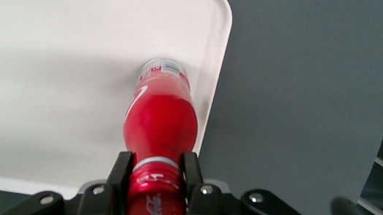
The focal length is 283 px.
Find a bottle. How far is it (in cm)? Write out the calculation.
Location: (160, 114)
Edge pixels: (126, 146), (193, 146)
Apparent size = 193 - 126 = 67 px
Actual size: about 3.9 cm
Depth = focal length * actual size / apparent size = 283 * 3.9 / 67 = 16.5 cm
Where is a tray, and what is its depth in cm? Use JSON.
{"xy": [30, 63], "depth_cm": 28.3}
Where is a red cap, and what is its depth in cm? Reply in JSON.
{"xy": [156, 206], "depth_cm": 11.7}
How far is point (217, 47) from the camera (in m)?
0.290
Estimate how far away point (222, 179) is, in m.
0.334
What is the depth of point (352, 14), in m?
0.291
